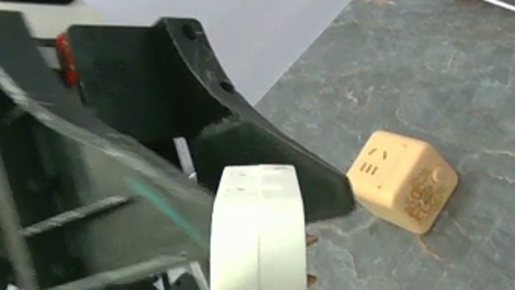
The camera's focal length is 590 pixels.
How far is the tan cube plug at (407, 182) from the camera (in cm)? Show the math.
Real size ≈ 7.4 cm
Edges: (360, 154), (443, 204)
Size in the image = √((443 − 360)² + (204 − 154)²) = 97 px
Depth = focal length × real size / size in the image = 590 × 7.4 / 97 = 45.0 cm
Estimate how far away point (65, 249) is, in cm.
20.1
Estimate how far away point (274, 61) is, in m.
0.75
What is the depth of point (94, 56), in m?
0.23
